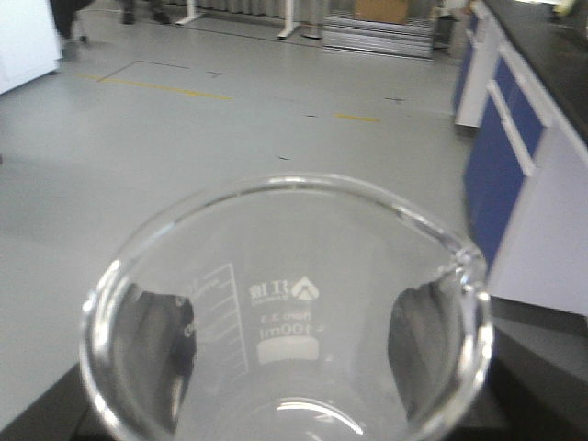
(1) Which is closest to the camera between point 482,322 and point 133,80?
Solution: point 482,322
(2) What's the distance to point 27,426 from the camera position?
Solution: about 71 mm
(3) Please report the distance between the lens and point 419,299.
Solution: about 105 mm
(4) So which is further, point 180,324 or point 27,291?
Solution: point 27,291
